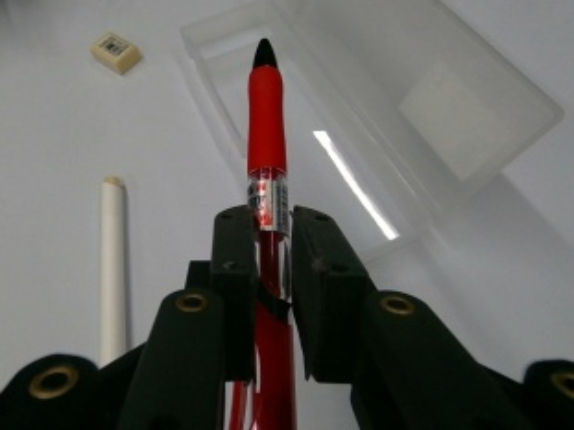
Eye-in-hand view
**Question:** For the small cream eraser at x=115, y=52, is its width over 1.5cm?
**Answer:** yes

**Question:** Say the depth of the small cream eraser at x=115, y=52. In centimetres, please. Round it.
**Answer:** 30cm

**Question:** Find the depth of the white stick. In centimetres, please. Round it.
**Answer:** 24cm

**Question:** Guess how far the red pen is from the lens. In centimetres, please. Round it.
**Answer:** 10cm

